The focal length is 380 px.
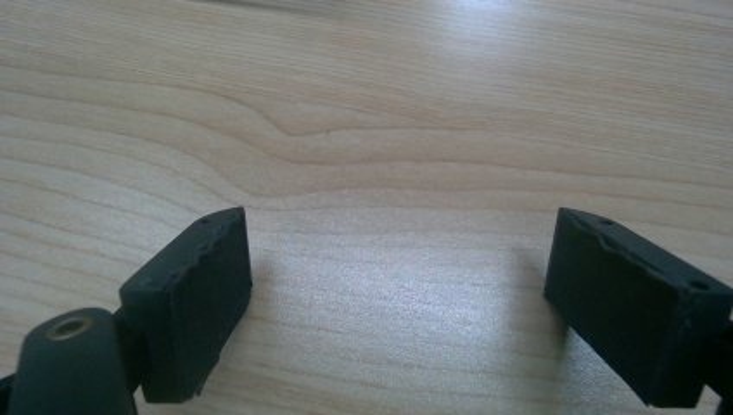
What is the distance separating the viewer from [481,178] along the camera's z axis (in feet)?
0.392

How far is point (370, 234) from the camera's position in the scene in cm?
11.0

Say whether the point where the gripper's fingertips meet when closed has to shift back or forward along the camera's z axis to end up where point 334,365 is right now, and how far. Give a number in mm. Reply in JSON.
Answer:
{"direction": "back", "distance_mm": 19}

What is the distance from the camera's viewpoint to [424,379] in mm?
92

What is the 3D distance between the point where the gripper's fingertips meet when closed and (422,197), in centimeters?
1.3

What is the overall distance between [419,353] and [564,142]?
0.086m

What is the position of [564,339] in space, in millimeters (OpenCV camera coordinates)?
(51, 34, 97)

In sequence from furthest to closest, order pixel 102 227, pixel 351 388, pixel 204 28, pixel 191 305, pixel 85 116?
pixel 204 28, pixel 85 116, pixel 102 227, pixel 351 388, pixel 191 305

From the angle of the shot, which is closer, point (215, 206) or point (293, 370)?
point (293, 370)

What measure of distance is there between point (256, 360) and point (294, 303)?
1.7cm

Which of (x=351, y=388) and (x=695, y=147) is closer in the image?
(x=351, y=388)

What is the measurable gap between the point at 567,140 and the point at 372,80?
0.072 m

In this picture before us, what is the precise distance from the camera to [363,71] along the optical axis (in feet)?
0.464

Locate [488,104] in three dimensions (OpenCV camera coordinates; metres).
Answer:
(0.044, -0.037, 0.134)

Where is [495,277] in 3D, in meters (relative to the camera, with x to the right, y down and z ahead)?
(0.036, 0.020, 0.104)

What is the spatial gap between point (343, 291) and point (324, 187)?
0.034 m

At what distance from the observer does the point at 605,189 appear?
118mm

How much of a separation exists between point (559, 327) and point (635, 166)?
0.063m

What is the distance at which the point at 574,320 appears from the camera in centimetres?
8.6

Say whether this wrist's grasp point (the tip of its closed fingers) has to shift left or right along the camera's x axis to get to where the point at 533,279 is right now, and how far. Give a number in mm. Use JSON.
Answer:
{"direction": "right", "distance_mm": 38}

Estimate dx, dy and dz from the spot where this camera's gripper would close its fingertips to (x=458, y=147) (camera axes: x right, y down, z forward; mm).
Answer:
(22, -26, 13)

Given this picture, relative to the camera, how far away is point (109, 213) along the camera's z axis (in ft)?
0.373

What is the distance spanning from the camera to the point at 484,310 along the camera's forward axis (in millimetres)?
100

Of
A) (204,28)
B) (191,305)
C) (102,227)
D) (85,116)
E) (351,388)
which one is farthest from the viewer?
(204,28)

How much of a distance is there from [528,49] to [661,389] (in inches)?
4.99

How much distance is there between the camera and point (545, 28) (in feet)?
0.502

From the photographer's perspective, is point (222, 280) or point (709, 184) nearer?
point (222, 280)
